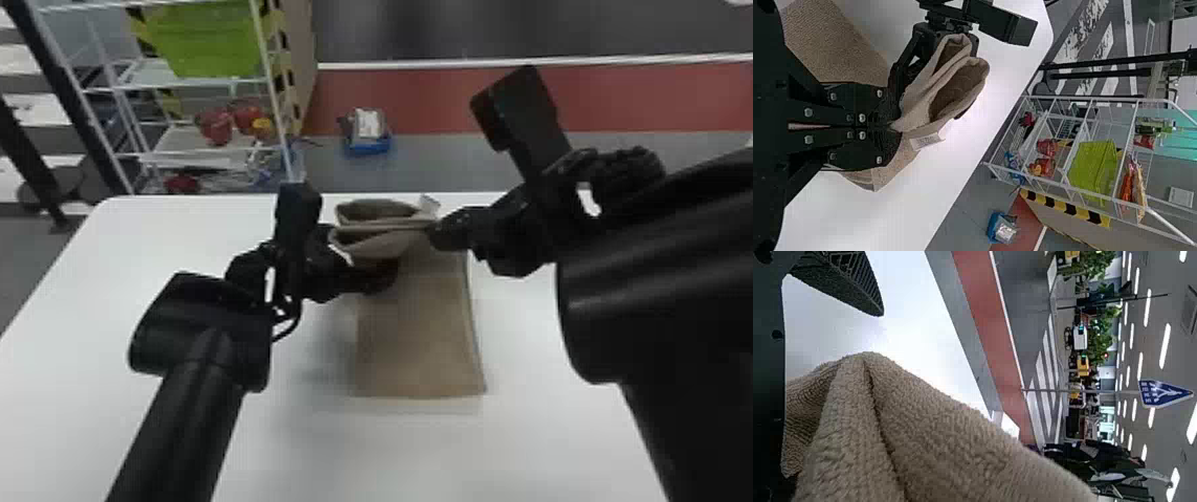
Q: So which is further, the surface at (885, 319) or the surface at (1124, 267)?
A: The more distant is the surface at (1124, 267).
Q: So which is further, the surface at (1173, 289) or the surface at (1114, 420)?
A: The more distant is the surface at (1114, 420).
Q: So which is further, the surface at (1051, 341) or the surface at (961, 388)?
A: The more distant is the surface at (1051, 341).
